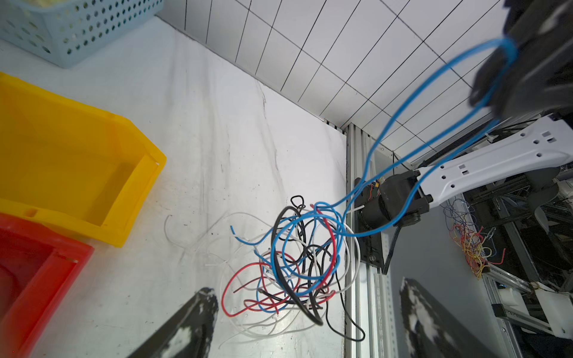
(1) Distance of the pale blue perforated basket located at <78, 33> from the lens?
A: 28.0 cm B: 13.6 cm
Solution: A
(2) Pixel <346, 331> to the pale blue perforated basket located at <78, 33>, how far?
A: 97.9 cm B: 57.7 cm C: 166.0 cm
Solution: B
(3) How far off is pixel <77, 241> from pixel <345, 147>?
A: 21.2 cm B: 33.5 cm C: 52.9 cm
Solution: C
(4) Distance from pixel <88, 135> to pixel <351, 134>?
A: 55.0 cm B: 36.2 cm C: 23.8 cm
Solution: A
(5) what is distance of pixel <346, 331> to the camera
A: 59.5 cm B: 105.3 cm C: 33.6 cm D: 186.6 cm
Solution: C
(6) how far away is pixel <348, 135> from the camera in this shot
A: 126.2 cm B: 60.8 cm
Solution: B
